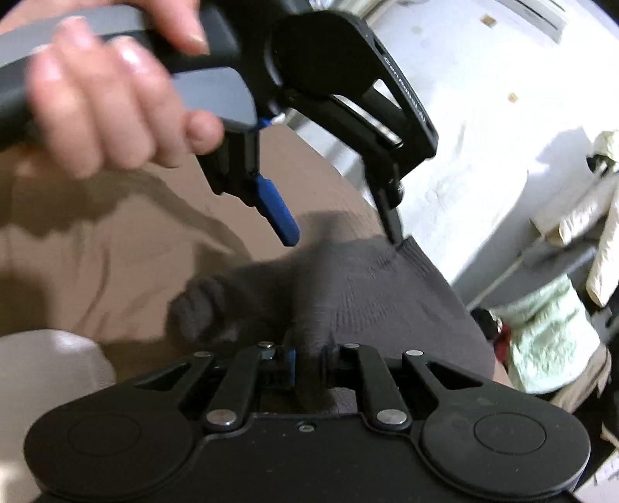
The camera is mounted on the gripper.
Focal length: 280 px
Can you estimate how far the spot at pixel (483, 196) is from the spot at pixel (395, 53)? Answer in mm. Roughly is fine. Leave out the unit.
=> 912
Camera-to-spot at pixel (157, 480) range? Answer in mm. Roughly is fine. Leave out the unit.
=> 36
Checking: how far is the spot at pixel (395, 53) from my camera right now? Answer in mm. Roughly is fine. Leave out the unit.
=> 1099
Is it the spot at pixel (202, 440) or the spot at pixel (508, 205) that's closer to the camera?
=> spot at pixel (202, 440)
How far off is the spot at pixel (157, 480) from the spot at pixel (498, 135)? Answer in mm. Roughly is fine. Leave out the unit.
=> 1114
I'd like the distance from the camera to the spot at pixel (483, 196). Answer in mm. Roughly is fine. Leave out the unit.
=> 769
